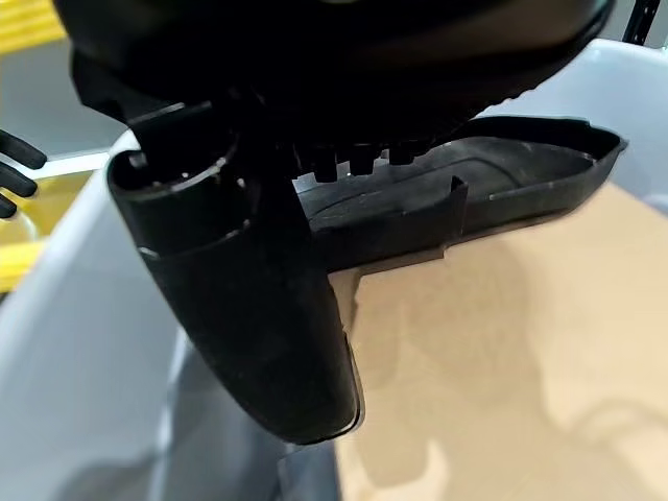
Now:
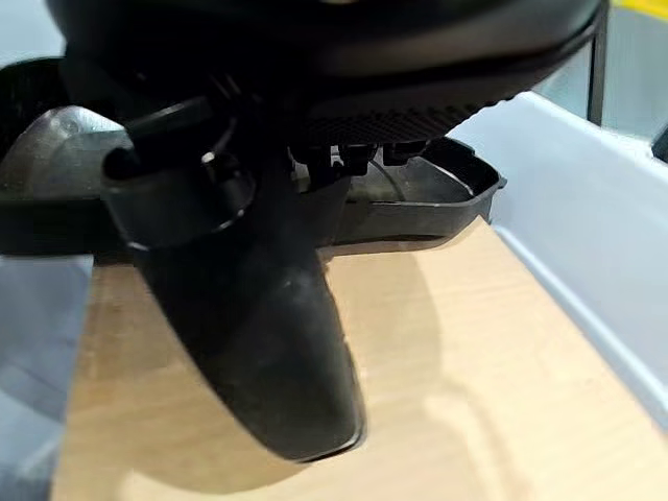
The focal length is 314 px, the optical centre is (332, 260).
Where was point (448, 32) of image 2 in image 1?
on the gripper
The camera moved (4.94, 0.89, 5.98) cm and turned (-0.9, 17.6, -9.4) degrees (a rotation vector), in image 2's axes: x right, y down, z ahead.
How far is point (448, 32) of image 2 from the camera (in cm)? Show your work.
Same point in image 1: it moves with the camera, so can't triangulate
Depth ~ 4.7 cm
